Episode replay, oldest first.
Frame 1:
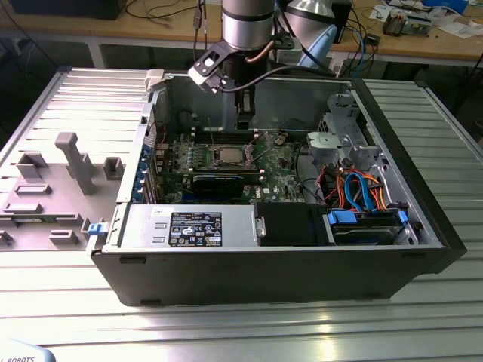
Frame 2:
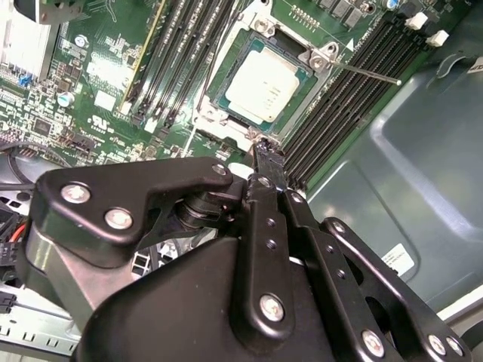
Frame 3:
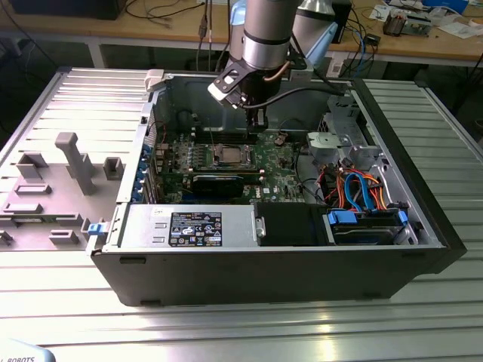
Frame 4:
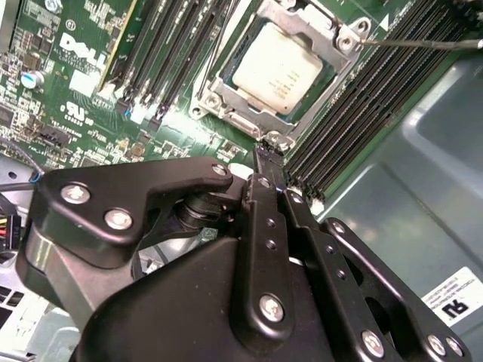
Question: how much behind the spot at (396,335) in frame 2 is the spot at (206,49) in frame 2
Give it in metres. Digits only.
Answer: 0.114

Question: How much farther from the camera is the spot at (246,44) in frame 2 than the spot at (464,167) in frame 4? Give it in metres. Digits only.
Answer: 0.049

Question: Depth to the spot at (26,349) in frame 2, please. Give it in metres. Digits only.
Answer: 0.255

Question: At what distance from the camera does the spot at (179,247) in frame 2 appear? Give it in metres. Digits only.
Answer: 0.316

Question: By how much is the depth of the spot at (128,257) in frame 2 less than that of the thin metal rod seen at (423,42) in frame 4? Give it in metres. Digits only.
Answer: 0.057

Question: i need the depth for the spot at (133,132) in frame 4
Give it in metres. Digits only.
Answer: 0.196

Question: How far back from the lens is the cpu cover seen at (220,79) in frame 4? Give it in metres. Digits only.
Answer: 0.175

